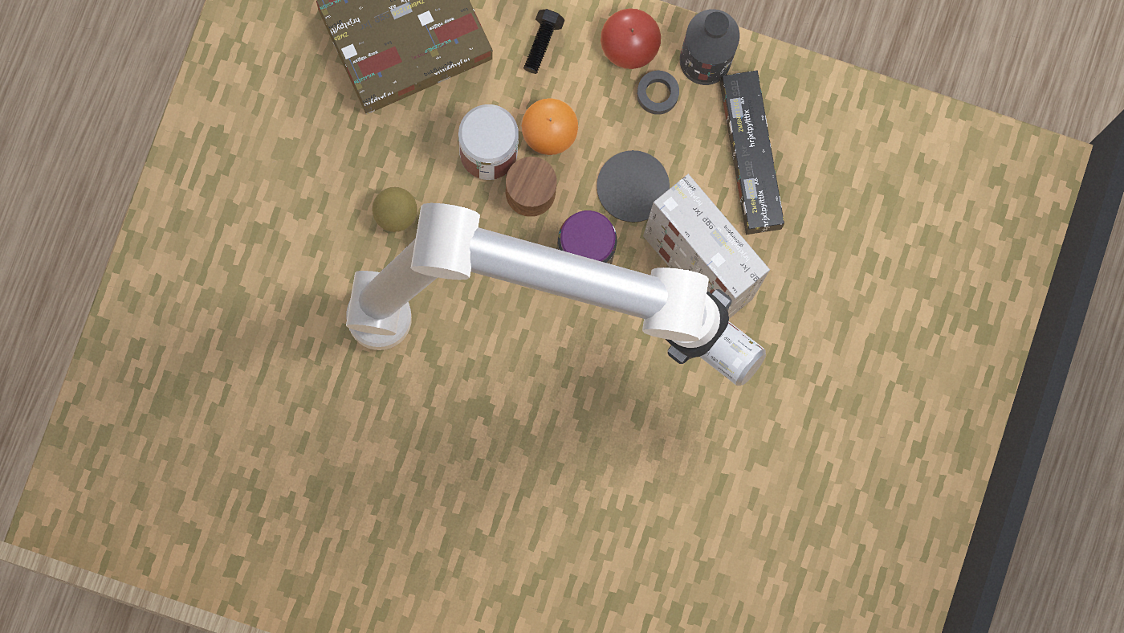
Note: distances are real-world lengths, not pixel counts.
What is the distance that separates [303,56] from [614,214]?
448mm

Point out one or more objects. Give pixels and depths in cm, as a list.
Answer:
- bottle (709, 46): 325.8 cm
- cylinder (531, 186): 330.3 cm

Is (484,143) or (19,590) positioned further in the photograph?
(19,590)

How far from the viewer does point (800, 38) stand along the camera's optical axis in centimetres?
410.6

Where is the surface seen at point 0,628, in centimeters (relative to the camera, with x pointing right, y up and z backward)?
(-83.4, -46.3, -393.0)

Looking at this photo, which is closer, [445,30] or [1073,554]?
[445,30]

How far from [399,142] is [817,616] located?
2.618 feet

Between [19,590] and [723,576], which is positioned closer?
[723,576]

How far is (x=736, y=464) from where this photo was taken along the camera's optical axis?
3.320 meters

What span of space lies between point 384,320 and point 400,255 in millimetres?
304

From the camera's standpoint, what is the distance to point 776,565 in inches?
129.97

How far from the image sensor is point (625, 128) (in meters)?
3.384

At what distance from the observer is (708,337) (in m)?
2.909

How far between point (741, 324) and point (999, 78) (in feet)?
3.146

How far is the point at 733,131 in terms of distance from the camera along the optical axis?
334.8cm

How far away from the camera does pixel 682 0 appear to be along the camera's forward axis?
13.485 feet

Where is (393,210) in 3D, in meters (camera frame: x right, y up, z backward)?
(-0.210, 0.133, -3.302)

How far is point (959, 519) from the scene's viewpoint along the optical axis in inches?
130.57
